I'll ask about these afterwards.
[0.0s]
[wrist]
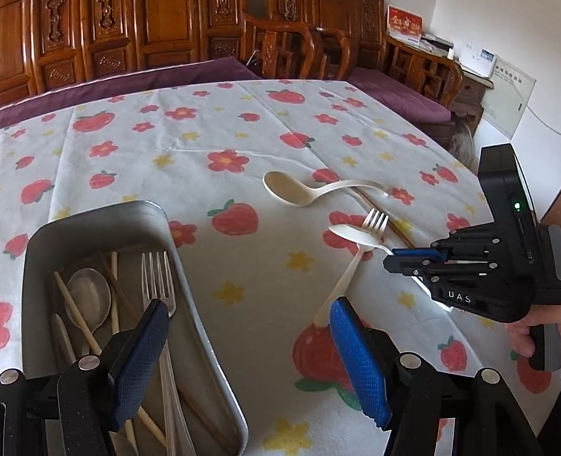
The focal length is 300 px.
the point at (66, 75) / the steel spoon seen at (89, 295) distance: 114.5 cm.
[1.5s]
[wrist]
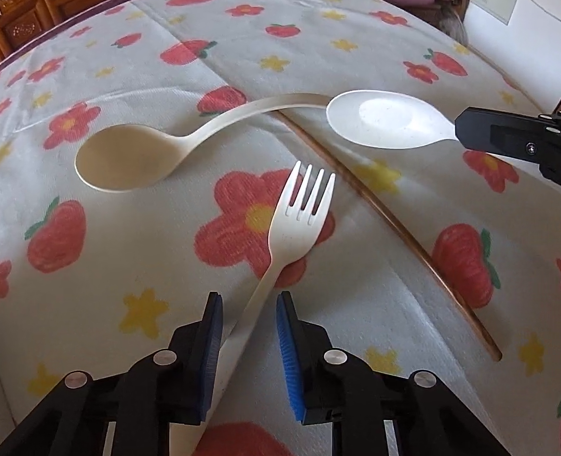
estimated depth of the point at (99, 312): 12.2 cm.
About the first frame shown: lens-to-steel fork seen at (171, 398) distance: 16.1 cm.
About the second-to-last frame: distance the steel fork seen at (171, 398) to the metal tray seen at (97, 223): 15.2 cm.
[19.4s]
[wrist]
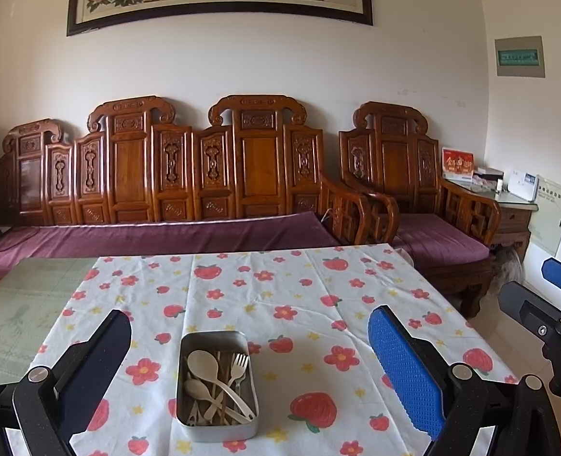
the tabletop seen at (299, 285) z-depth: 77.7 cm.
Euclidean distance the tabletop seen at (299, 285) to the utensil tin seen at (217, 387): 38.6 cm.
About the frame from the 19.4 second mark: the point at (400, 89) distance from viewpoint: 158.6 cm.
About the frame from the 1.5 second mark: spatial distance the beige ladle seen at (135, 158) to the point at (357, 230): 12.6 cm.
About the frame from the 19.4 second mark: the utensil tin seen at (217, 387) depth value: 44.2 cm.
